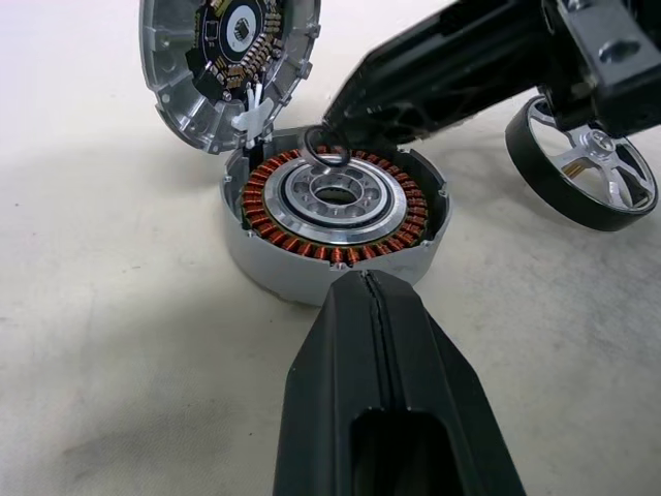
Input: At what distance from the camera does the point at (385, 70) appear?
Output: 125 mm.
Input: depth of the spoked rotor near (584, 165)
Output: 203 mm.
Input: Which is closer: the hinged-open lid near (227, 57), the point at (31, 435)?
Output: The point at (31, 435).
Input: Seen from the camera, which is farther off, the point at (166, 365) or the motor housing near (335, 222)?
Output: The motor housing near (335, 222).
Input: Tell me how far into the scene the point at (185, 370) sits, measured from the camera.
Output: 131 mm.
Input: Checking: how far is the point at (208, 68) from my camera right now?
Output: 145 mm.
